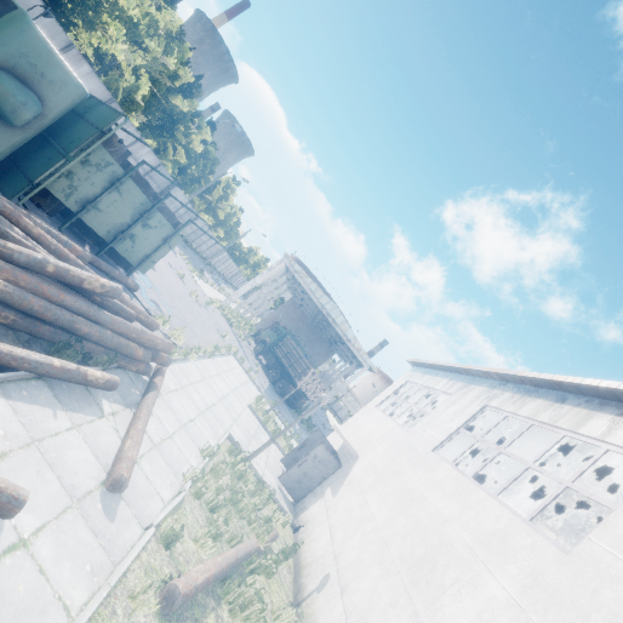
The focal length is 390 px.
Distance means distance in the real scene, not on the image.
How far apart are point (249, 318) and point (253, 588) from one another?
5017 cm

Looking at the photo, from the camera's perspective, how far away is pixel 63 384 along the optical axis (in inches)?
268

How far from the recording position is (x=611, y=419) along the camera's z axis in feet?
24.5

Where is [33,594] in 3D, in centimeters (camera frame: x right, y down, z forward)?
(-284, 286, 409)

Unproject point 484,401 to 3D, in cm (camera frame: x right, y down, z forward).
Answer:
(510, 263, 1172)

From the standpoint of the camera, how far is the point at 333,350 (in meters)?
57.8

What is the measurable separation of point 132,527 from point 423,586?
16.5 feet

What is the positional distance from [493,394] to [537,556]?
6091mm

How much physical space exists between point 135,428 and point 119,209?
8192 millimetres

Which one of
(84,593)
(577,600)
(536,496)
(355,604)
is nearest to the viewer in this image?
(84,593)

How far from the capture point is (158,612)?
5.47m

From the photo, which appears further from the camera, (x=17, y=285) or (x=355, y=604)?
(x=355, y=604)

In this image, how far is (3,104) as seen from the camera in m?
7.51

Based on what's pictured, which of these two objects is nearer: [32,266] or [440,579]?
[32,266]

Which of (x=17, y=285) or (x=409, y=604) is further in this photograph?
(x=409, y=604)

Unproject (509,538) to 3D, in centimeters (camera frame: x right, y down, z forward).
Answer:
(329, 375, 672)

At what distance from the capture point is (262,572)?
8955 millimetres

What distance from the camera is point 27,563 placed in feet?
13.9

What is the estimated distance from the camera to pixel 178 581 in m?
5.74

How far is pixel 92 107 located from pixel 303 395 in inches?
1043

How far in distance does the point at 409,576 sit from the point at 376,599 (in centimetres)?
77

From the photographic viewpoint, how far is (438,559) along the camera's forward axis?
24.4 ft

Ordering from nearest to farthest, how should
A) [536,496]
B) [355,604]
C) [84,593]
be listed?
1. [84,593]
2. [355,604]
3. [536,496]
